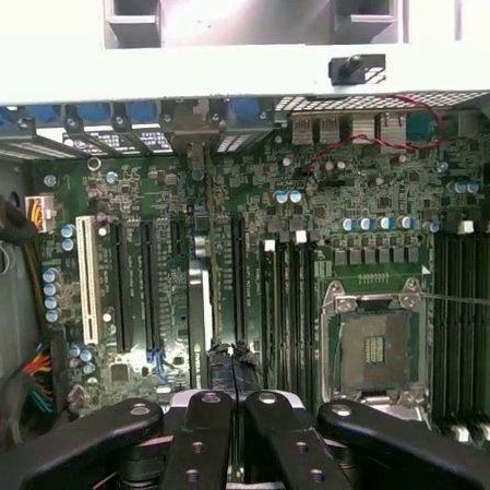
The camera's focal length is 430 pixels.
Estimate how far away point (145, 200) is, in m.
0.294
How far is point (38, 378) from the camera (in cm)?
26.9
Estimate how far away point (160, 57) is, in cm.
14.0
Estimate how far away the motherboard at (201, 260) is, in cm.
30.3
